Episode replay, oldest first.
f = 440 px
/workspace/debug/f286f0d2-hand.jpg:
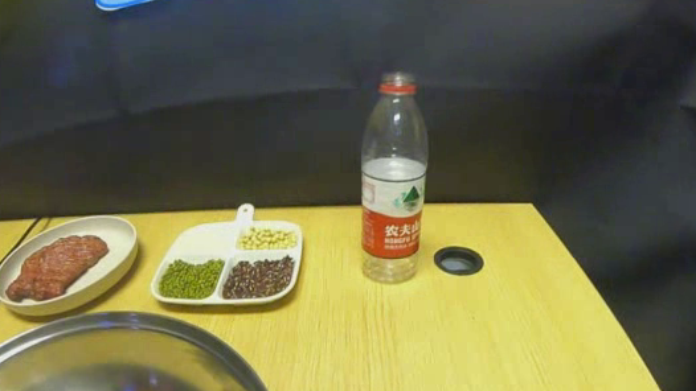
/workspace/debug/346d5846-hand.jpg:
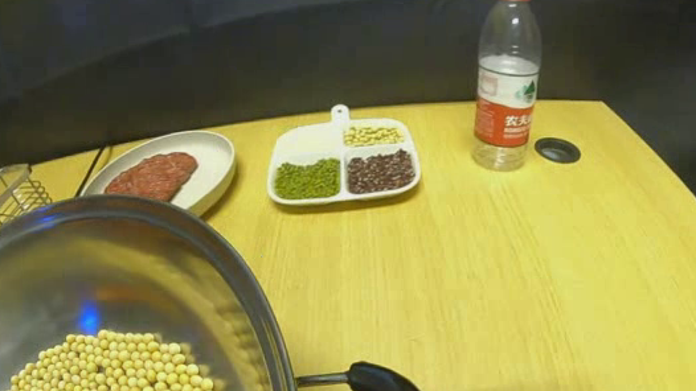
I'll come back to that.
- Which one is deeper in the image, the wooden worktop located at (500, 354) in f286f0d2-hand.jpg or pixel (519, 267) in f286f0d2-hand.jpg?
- Pixel (519, 267) in f286f0d2-hand.jpg
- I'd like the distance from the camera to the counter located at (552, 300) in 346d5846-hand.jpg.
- 28.9 cm
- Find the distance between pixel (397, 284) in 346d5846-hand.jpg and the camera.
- 32.8 cm
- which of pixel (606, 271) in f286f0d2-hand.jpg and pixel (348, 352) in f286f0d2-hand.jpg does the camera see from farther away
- Pixel (606, 271) in f286f0d2-hand.jpg
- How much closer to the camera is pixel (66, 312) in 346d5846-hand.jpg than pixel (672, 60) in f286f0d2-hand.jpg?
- 22.4 cm
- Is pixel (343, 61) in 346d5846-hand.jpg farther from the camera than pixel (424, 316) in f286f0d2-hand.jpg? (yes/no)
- Yes
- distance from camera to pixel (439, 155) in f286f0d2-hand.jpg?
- 54.3 cm
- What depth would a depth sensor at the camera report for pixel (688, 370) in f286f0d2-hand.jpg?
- 46.3 cm
